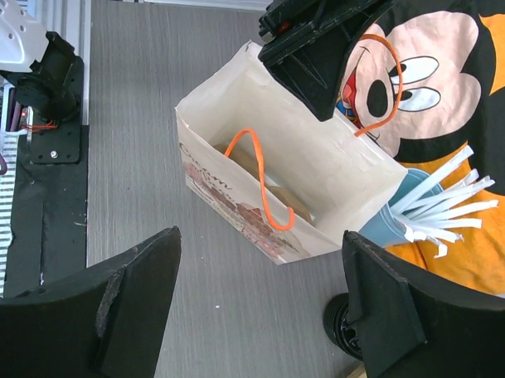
Prompt: Which direction, right or left, do you sweep the blue cup to get it closer to the gripper, as the camera sees it? Format: JSON
Response: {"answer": "left"}

Prompt: Is the blue cup closer to the left or right edge of the photo? Format: JSON
Response: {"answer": "right"}

